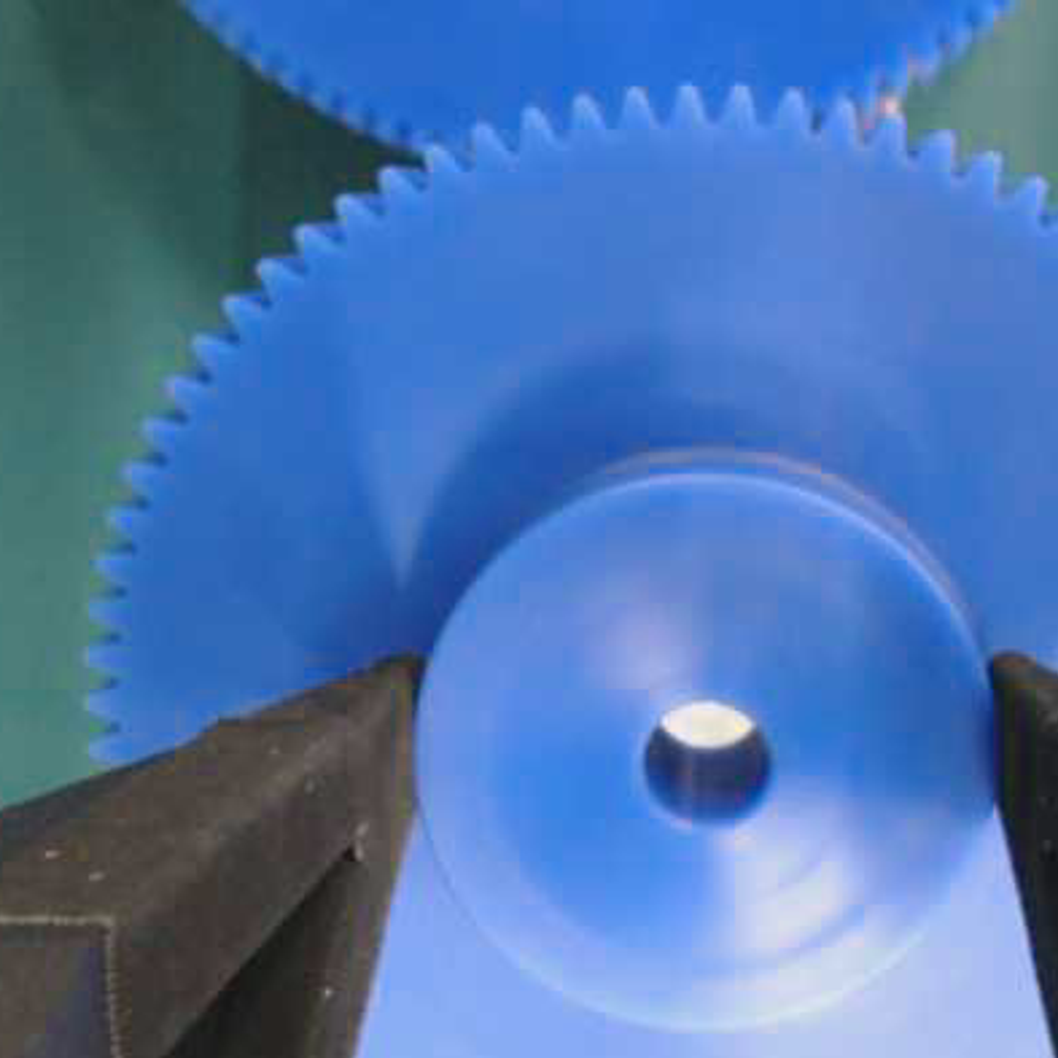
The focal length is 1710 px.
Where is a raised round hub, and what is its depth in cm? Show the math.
Location: (833, 892)
Edge pixels: (418, 749), (986, 749)
Span in the image = 986 - 418 = 568 px
Physical span: about 5.3 cm
Distance from the camera = focal length * physical span / span in the image = 1710 * 5.3 / 568 = 16.0 cm
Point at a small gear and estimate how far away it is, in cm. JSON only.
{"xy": [566, 378], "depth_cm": 16.7}
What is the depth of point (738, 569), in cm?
15.6
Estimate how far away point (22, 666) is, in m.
0.295
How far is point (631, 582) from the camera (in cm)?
15.6
